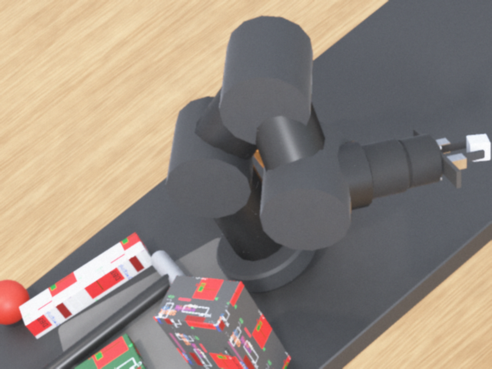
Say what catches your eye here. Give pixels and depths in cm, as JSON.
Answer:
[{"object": "box", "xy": [218, 326], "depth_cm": 136.3}]

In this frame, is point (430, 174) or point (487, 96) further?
point (487, 96)

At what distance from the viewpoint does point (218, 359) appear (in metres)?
1.431

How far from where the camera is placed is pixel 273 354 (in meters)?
1.462

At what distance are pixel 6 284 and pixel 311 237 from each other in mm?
553

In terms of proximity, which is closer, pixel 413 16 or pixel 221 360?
pixel 221 360

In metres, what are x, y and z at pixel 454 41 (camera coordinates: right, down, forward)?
(0.320, -0.220, 1.799)

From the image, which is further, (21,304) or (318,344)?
(21,304)

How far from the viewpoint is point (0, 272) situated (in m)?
2.944

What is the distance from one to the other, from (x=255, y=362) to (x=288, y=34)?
398mm

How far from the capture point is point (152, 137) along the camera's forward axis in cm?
307.2

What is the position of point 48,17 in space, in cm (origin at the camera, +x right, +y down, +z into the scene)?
(-63.3, -53.4, 375.2)

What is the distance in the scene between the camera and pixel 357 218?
162.1 centimetres

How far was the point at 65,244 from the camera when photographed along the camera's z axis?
9.555 feet

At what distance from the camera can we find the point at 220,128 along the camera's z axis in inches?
56.57

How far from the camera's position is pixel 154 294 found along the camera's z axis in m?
1.653

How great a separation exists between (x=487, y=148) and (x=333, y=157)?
8.15 inches

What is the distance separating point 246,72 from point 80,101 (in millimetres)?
2039
